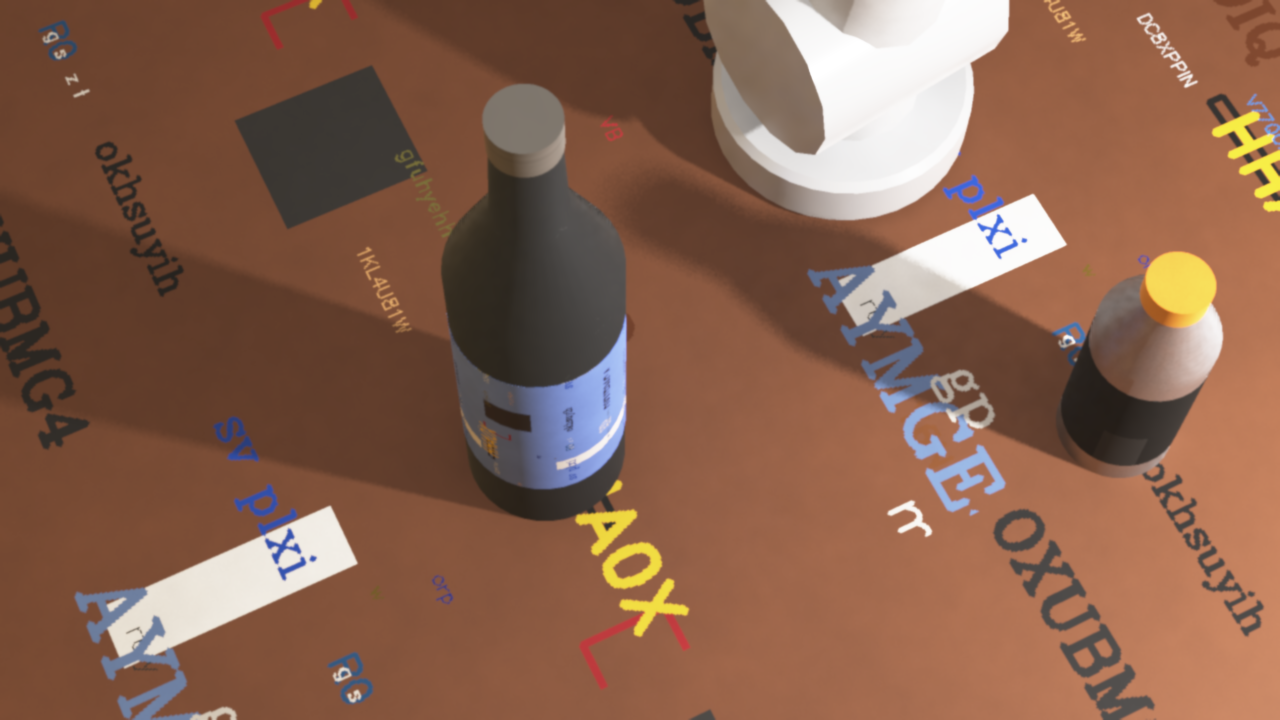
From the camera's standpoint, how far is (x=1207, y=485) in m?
1.113

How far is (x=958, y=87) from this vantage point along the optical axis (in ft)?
3.832

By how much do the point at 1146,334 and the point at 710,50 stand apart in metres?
0.316

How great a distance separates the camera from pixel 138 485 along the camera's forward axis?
3.637ft

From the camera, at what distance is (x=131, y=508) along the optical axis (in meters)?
1.103

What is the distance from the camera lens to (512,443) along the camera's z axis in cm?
102.4

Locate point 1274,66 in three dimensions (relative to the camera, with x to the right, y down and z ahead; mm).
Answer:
(332, -154, 1217)

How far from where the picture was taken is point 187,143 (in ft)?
3.907

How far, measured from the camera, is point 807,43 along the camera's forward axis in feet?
3.472

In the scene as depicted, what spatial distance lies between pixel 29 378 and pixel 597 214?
0.347 meters

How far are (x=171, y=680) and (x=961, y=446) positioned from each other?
0.389 meters

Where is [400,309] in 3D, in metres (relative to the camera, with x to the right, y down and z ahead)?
(-0.119, -0.025, 1.150)

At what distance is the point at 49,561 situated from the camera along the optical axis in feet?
3.581

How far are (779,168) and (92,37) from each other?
1.216 ft

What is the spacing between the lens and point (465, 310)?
3.070 feet

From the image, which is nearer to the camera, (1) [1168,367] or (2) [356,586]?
(1) [1168,367]

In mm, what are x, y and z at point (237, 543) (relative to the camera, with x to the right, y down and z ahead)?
(-190, 87, 1096)

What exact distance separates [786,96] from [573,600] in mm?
258

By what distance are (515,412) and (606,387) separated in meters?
0.041

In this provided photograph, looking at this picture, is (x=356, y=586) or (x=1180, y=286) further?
(x=356, y=586)
